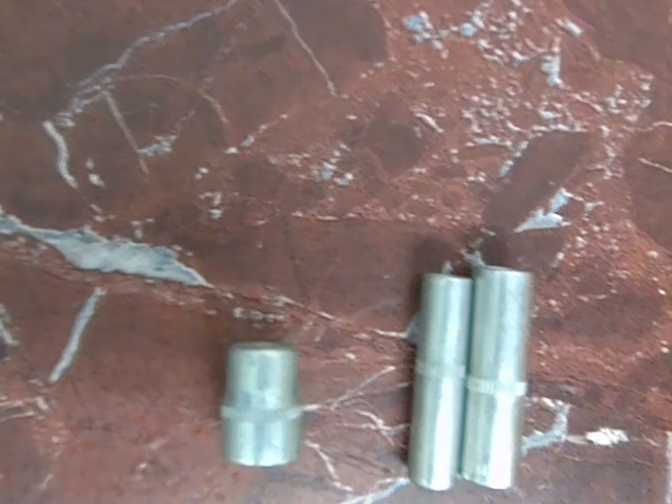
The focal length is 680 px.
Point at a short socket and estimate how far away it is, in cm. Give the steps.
Position in the image: (258, 406)
Edges: (222, 404), (299, 404)
Size in the image = 299 - 222 = 77 px
Real size ≈ 1.6 cm
Depth = focal length * real size / size in the image = 680 * 1.6 / 77 = 14.1 cm
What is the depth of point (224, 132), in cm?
15.9
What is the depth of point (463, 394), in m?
0.160
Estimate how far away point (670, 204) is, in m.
0.181
